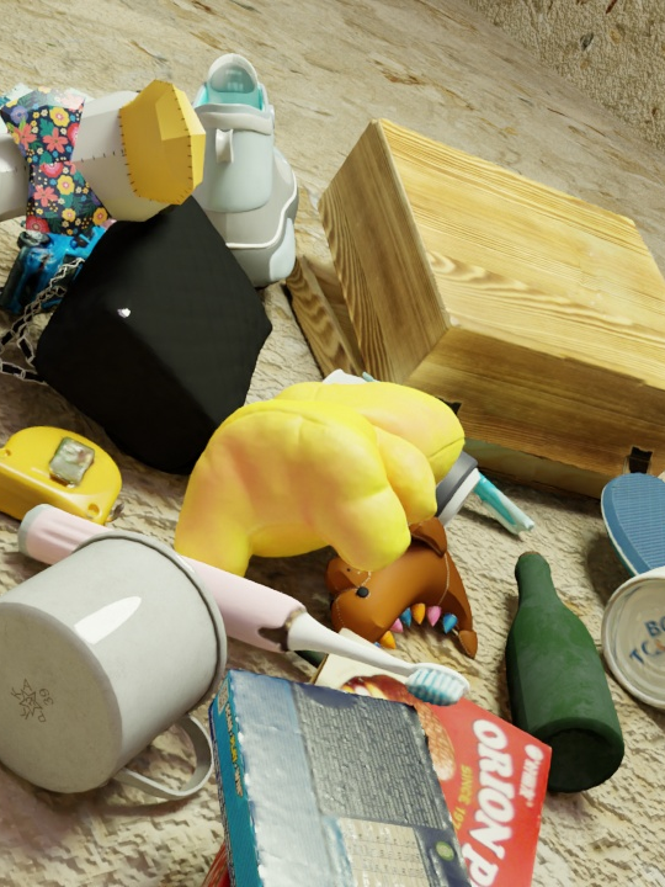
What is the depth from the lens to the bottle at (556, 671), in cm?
64.8
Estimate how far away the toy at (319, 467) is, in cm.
59.4
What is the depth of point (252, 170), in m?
0.852
